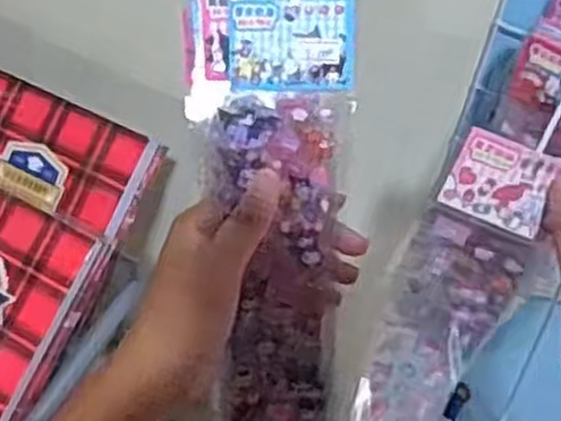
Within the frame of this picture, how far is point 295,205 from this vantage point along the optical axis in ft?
1.47

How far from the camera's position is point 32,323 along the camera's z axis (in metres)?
0.69

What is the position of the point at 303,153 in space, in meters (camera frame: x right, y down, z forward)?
(0.011, -0.028, 0.436)

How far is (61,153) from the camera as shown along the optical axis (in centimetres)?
75.3

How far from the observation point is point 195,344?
42.4 centimetres

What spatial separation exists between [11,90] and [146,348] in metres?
0.44

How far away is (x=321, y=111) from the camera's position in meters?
0.43

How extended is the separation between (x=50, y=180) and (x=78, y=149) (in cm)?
3.7

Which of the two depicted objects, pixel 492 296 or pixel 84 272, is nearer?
pixel 492 296

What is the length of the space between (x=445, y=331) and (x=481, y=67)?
0.17 meters

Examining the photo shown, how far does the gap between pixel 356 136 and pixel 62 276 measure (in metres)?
0.27

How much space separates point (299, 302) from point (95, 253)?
27.5cm

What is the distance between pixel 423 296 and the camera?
1.575 feet

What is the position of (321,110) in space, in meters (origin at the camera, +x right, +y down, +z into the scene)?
(0.020, -0.049, 0.430)

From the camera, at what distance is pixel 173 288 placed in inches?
16.81

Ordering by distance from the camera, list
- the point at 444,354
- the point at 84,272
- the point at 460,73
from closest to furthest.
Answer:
the point at 444,354
the point at 460,73
the point at 84,272

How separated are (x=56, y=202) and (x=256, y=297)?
13.14 inches

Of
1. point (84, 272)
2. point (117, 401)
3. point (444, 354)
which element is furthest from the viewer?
point (84, 272)

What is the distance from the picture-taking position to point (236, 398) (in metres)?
0.49

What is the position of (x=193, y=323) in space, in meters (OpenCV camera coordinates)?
(-0.042, 0.054, 0.423)

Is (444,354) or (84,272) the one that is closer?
(444,354)

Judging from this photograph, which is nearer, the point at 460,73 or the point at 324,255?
the point at 324,255

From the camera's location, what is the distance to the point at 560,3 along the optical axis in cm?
51.2
